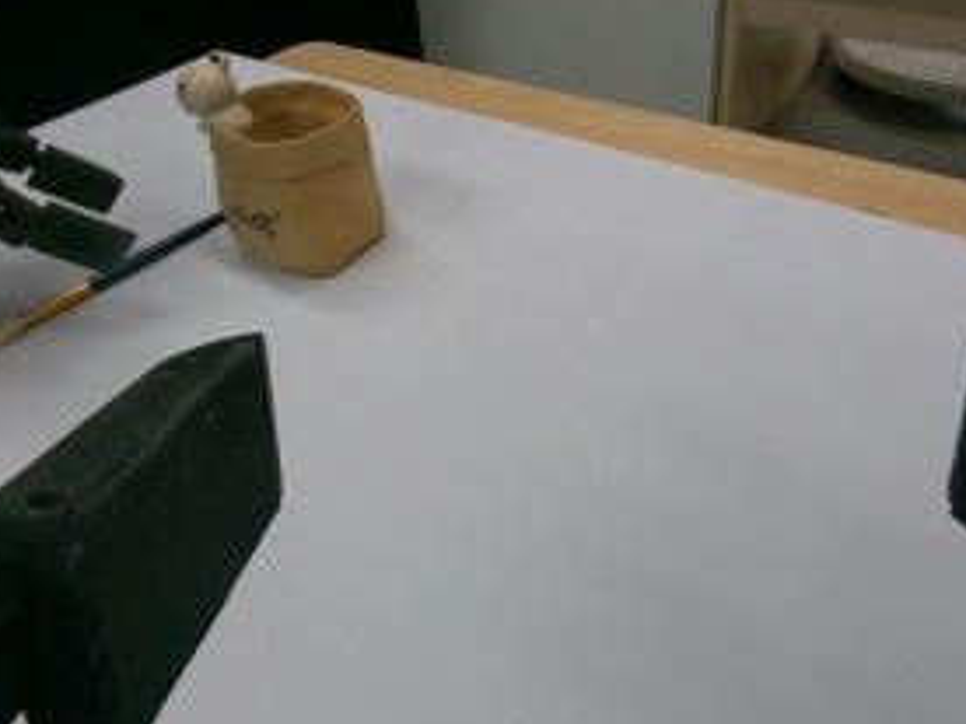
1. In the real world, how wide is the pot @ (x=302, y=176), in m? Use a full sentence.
The breadth of the pot @ (x=302, y=176) is about 0.078 meters.
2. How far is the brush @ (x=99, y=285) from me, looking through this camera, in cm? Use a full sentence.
The z-distance from the camera to the brush @ (x=99, y=285) is 39.3 centimeters.
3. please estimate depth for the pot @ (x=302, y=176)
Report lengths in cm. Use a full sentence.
From the lens, the pot @ (x=302, y=176) is about 35.4 centimeters away.
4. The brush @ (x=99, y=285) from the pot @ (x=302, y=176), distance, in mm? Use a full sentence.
The straight-line distance between the brush @ (x=99, y=285) and the pot @ (x=302, y=176) is 134 millimeters.
